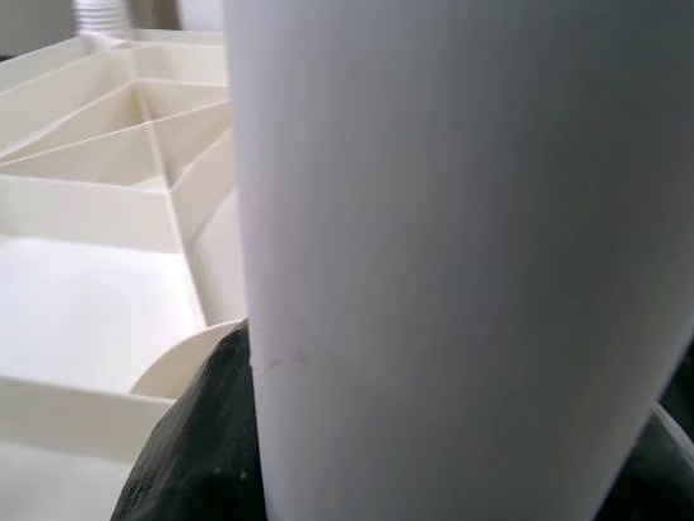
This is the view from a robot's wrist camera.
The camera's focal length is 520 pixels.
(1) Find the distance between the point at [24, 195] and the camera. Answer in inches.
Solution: roughly 9.0 inches
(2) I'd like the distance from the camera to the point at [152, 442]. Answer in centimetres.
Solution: roughly 6.0 centimetres
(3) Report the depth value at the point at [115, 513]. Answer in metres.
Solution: roughly 0.056 metres
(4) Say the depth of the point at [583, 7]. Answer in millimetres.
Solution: roughly 38 millimetres
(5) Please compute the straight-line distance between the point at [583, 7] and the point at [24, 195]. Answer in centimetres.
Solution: roughly 25.2 centimetres
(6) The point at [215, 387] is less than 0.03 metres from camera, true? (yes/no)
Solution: no
